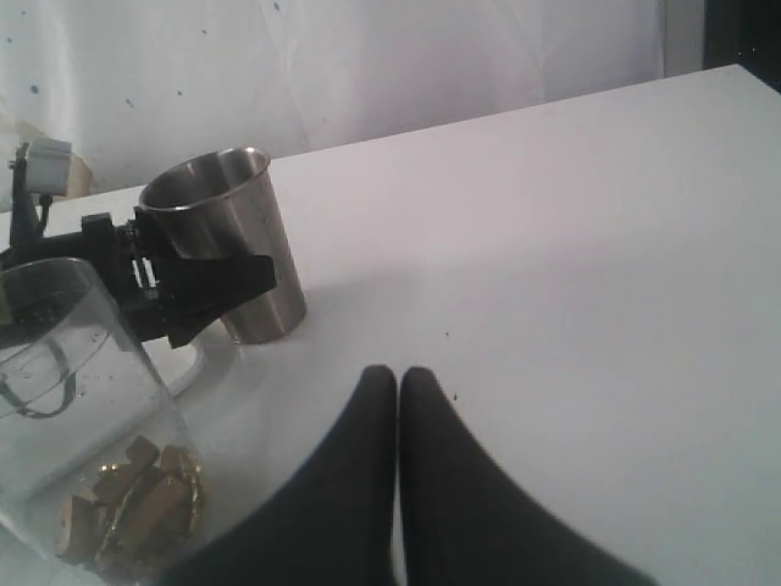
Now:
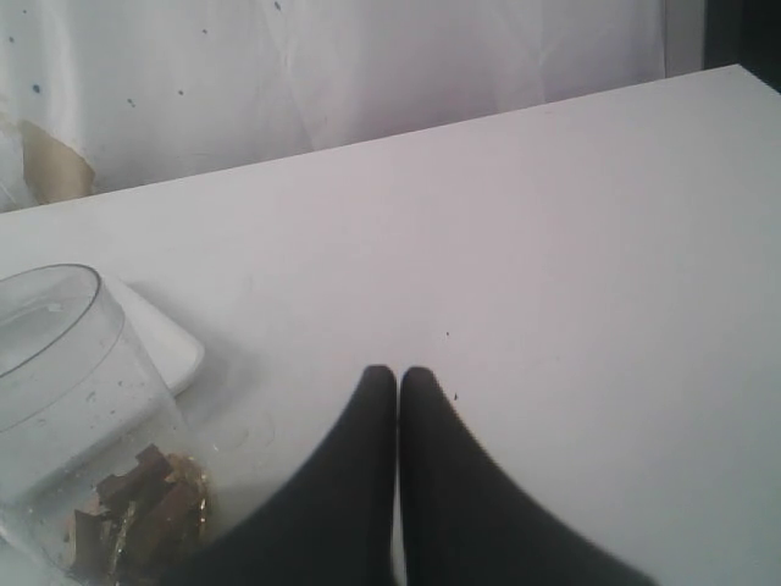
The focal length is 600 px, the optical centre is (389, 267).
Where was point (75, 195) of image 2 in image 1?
[73, 196]
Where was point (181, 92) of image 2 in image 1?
[179, 92]
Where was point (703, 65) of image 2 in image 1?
[703, 64]
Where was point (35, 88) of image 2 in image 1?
[34, 89]
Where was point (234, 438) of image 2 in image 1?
[231, 437]
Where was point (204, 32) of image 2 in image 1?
[203, 32]
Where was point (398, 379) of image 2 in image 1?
on the gripper
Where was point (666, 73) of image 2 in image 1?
[665, 73]
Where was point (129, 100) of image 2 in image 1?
[128, 101]
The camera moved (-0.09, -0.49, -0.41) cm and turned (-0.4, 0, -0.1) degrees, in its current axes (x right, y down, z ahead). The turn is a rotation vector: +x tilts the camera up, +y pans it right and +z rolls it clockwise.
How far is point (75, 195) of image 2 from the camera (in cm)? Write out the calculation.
Match in image 1: (73, 196)
Lens distortion: small
Without the rotation = (73, 196) rotated by (0.4, 0, 0.1) degrees = (73, 191)
Parallax in y = 191 - 195 = -4 px, too small to triangulate
Depth by eye: about 99.5 cm
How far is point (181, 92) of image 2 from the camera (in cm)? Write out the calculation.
Match in image 1: (179, 92)
Lens distortion: small
Without the rotation = (179, 92) rotated by (0.4, 0, 0.1) degrees = (179, 87)
Parallax in y = 87 - 92 = -5 px, too small to triangulate
Depth by eye: about 87.7 cm
